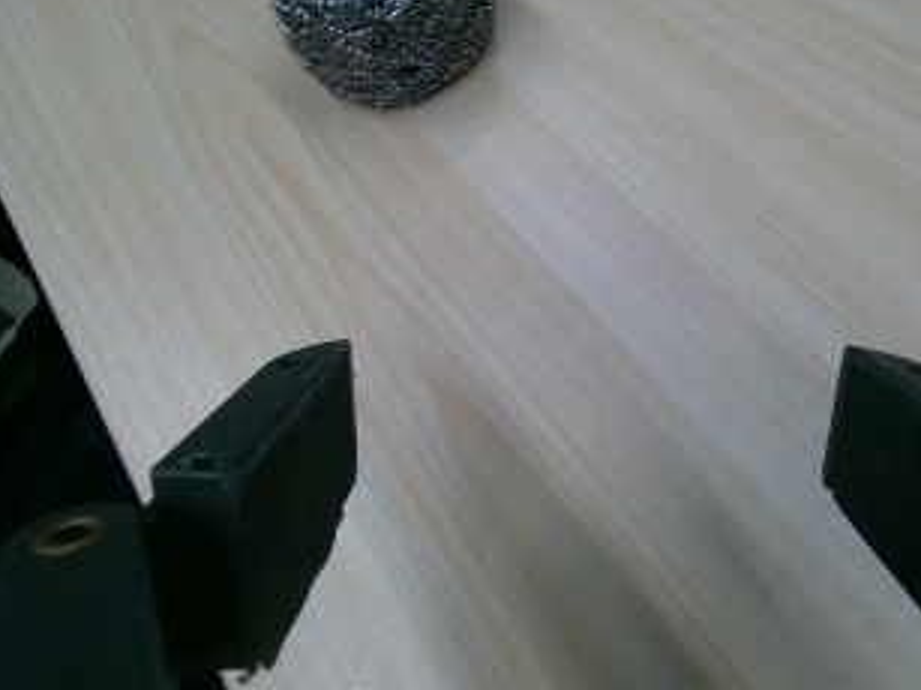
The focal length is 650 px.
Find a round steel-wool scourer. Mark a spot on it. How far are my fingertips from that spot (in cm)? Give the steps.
Where the fingertips would meet: pixel (578, 367), depth ≈ 11.2 cm
Round steel-wool scourer: pixel (385, 28), depth ≈ 16.2 cm
Ahead = object depth − fingertip depth = 16.2 − 11.2 = 5.0 cm
Right of the fingertips ≈ -4.4 cm
Down from the fingertips ≈ -8.1 cm
Distance = √(ahead² + right² + down²) = √(5.0² + (-4.4)² + (-8.1)²) = 10.5 cm
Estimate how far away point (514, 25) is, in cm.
19.8
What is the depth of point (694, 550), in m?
0.131
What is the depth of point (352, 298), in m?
0.163
